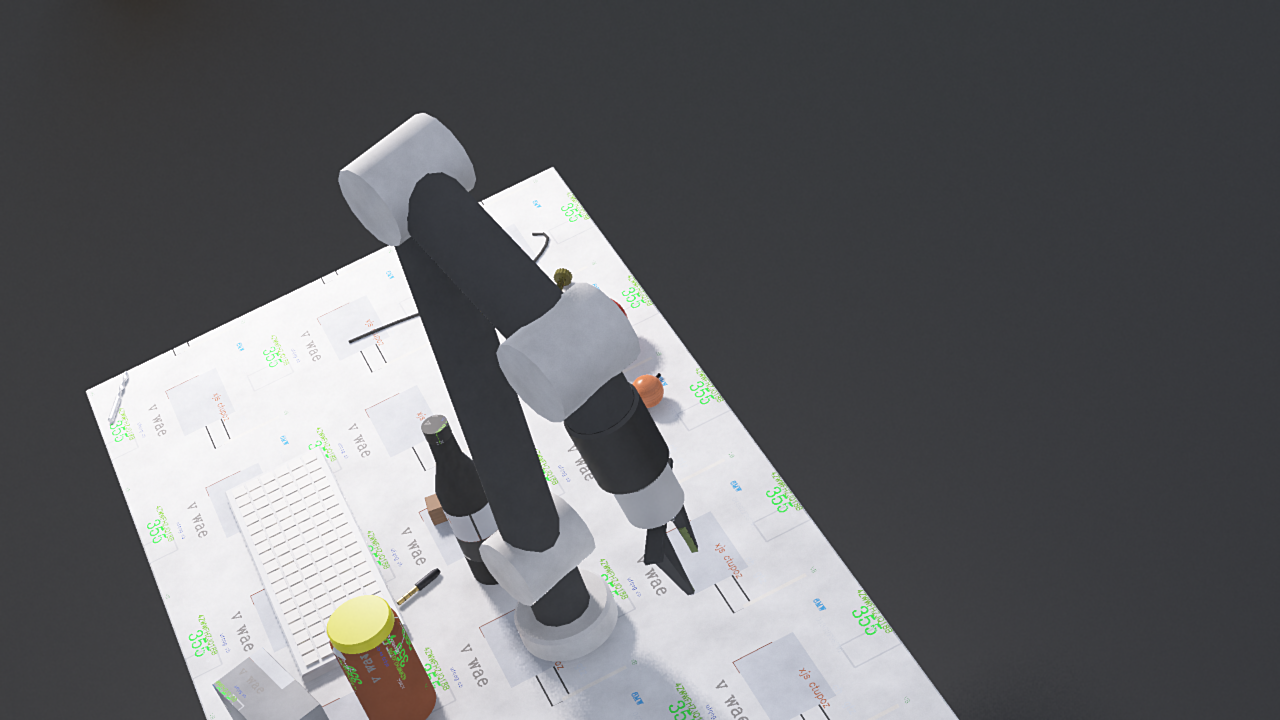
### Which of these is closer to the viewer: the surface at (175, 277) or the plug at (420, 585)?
The plug at (420, 585), it seems.

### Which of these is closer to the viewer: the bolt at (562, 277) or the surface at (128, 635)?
The bolt at (562, 277), it seems.

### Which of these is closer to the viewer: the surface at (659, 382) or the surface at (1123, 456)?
The surface at (659, 382), it seems.

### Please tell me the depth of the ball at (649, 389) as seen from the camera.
Close to 2.8 metres.

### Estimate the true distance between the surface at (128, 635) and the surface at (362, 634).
Close to 1.8 metres.

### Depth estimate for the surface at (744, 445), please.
About 2.8 metres.

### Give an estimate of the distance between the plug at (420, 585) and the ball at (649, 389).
~0.4 metres

